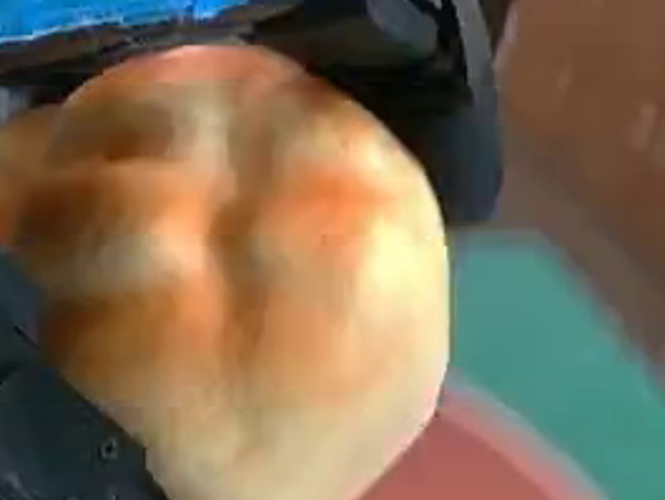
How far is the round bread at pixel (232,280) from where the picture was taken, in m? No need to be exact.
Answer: 0.11
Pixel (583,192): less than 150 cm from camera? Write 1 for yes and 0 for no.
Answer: 0
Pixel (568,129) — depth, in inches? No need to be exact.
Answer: 93
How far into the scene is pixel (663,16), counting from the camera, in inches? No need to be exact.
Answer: 83
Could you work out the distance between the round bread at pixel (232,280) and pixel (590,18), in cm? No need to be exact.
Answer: 233
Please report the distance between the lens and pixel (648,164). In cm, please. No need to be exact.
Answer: 213
